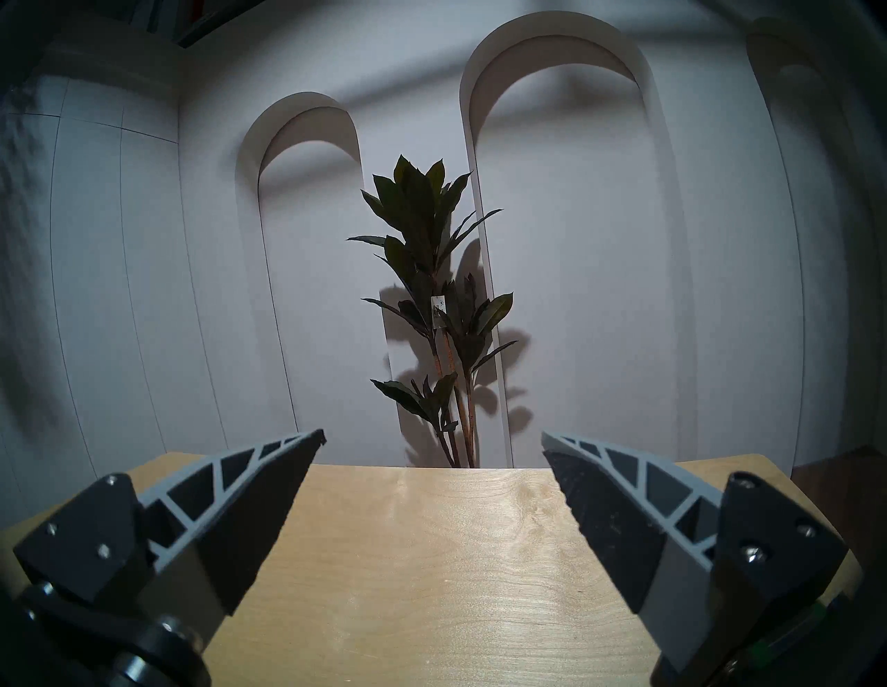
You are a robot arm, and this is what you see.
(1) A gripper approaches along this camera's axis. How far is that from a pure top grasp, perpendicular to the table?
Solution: ~82 degrees
